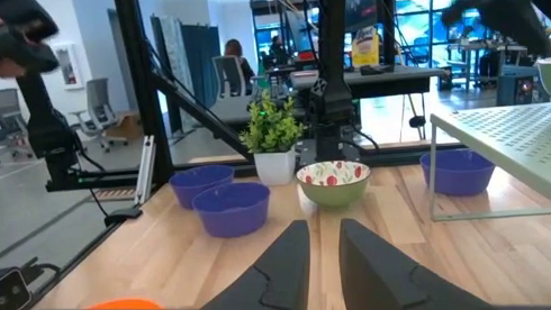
(1) Which way to the speckled bowl at (334, 192) from the tool tip, left or right?
Solution: Right
(2) Forward gap along the gripper's pointing direction between gripper tips and the speckled bowl at (334, 192)?
Solution: 41.2 centimeters
